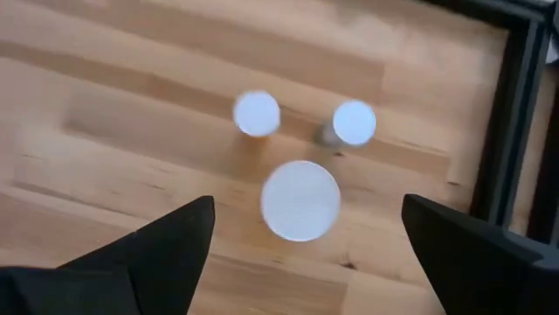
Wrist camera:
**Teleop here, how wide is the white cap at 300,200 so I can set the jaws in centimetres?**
That'd be about 4.2 centimeters.

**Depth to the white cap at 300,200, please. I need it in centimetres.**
Somewhere near 14.9 centimeters.

